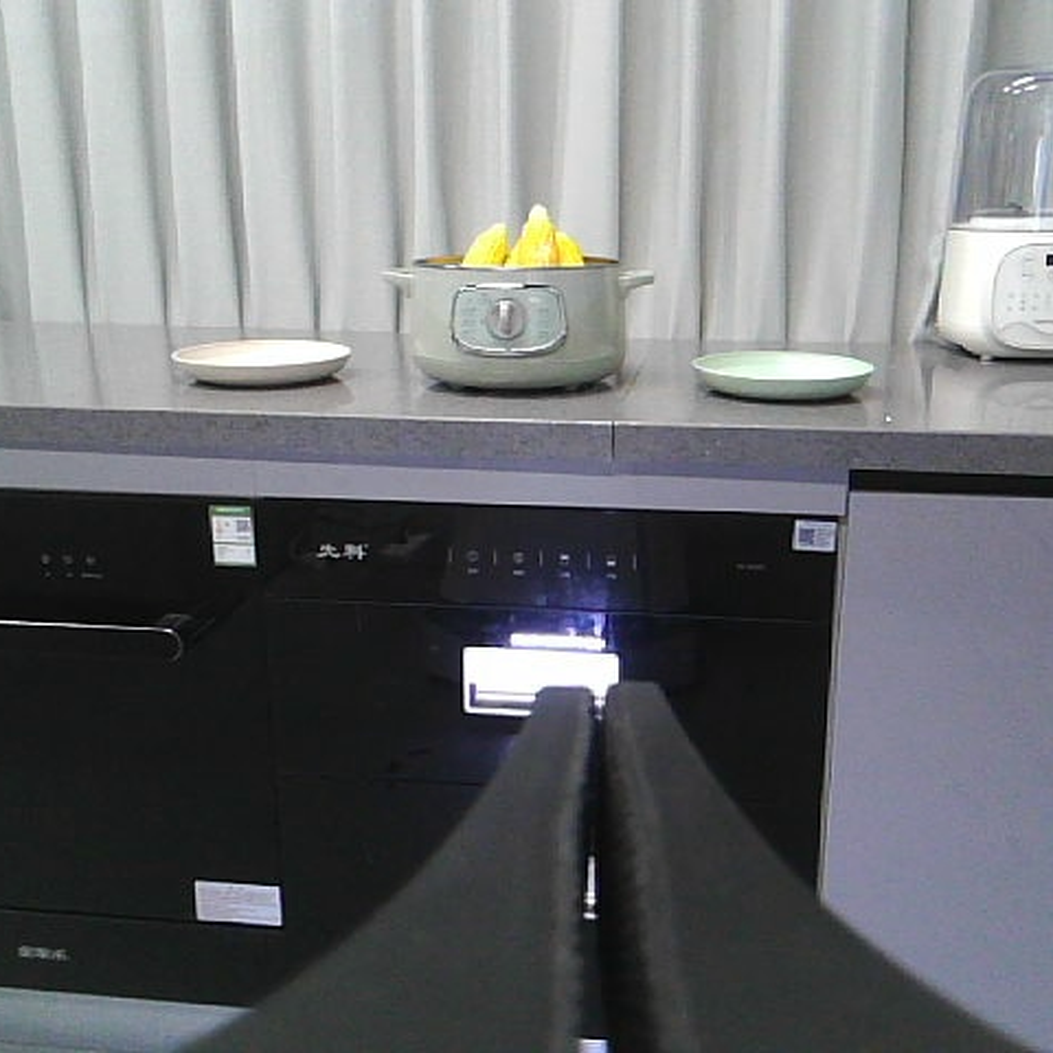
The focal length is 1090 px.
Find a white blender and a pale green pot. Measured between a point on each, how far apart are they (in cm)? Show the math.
White blender: pixel (1027, 220), depth ~ 141.1 cm
Pale green pot: pixel (510, 323), depth ~ 117.4 cm
Offset in the image plane ~ 66.8 cm
Depth offset = 141.1 - 117.4 = 23.7 cm
Straight-line distance = sqrt(offset in the image plane**2 + depth offset**2) = sqrt(66.8**2 + 23.7**2) = 70.9 cm
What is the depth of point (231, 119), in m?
1.639
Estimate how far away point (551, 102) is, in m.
1.619
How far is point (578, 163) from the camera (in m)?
1.620
